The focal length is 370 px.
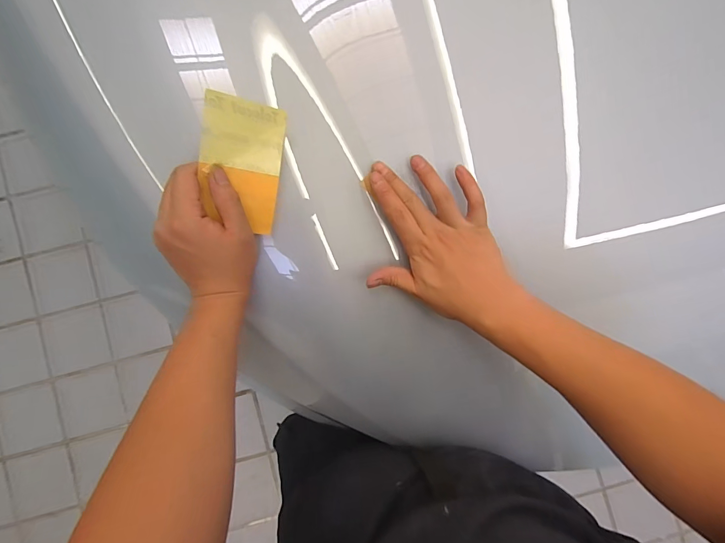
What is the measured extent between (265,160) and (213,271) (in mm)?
110

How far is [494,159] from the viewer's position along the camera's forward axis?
1.879 metres

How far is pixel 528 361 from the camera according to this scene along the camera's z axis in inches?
12.64

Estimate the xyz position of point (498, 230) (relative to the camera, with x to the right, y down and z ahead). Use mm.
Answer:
(714, -218, 1939)

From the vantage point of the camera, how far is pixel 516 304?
0.324 metres

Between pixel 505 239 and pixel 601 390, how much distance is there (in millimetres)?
1786

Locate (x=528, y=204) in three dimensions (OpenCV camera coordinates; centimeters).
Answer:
(81.8, -33.1, 182.0)

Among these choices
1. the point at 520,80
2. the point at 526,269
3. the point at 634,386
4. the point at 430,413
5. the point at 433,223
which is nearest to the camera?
the point at 634,386

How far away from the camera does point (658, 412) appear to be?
26.0cm

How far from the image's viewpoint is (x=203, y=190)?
1.043 ft

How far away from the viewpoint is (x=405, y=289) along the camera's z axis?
1.229 feet

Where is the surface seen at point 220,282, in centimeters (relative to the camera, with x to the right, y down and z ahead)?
(-12.6, 0.9, 32.9)

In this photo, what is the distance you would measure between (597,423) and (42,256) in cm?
166.5

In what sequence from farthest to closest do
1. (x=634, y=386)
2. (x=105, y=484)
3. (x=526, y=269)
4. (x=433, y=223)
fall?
(x=526, y=269) > (x=433, y=223) > (x=634, y=386) > (x=105, y=484)

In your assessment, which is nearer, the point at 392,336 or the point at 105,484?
the point at 105,484

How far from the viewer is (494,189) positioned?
1871 millimetres

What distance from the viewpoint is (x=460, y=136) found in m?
1.564

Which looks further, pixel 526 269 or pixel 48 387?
pixel 526 269

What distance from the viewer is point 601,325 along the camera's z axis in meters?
1.889

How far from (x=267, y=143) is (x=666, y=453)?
0.392 meters

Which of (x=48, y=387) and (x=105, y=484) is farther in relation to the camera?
(x=48, y=387)

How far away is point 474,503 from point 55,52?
669 millimetres

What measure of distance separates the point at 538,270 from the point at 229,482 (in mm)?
1920
